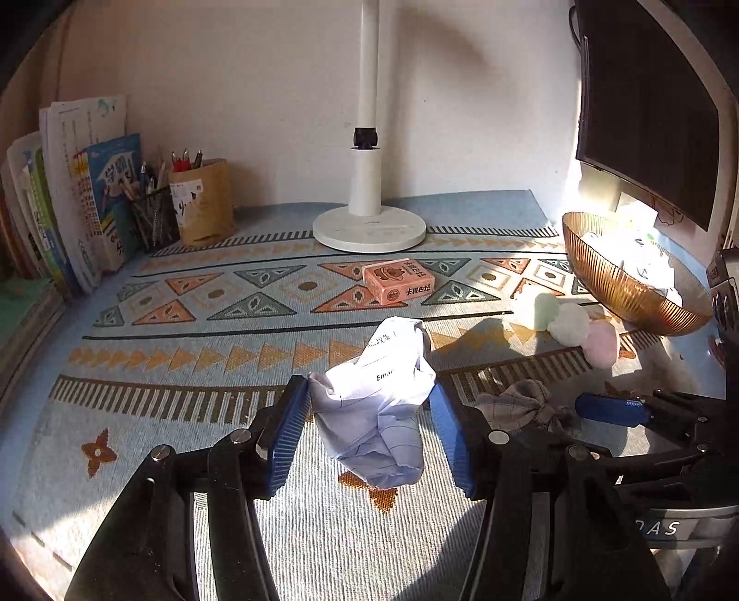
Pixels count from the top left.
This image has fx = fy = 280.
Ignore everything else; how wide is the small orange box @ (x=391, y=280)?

Looks like 61 mm.

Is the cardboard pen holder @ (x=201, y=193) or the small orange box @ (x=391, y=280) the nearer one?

The small orange box is closer to the camera.

